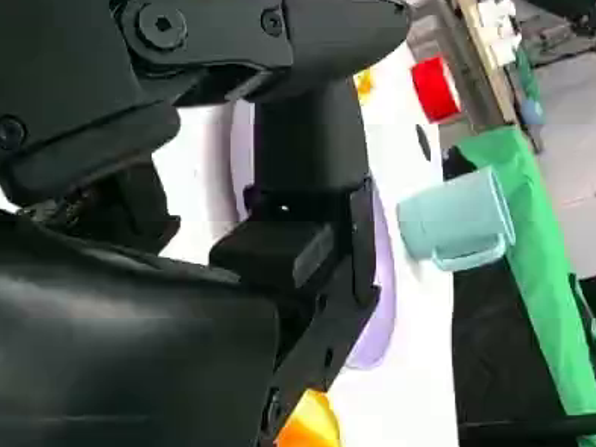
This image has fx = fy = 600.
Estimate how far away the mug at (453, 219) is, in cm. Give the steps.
Real size ≈ 9.0 cm
Edges: (441, 182), (471, 268)
Apparent size = √((471 − 441)² + (268 − 182)²) = 91 px
Distance from the camera = focal length × real size ÷ apparent size = 600 × 9.0 ÷ 91 = 59.3 cm
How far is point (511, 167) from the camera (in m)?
1.128
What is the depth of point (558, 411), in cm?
77.1
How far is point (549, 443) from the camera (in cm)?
74.5
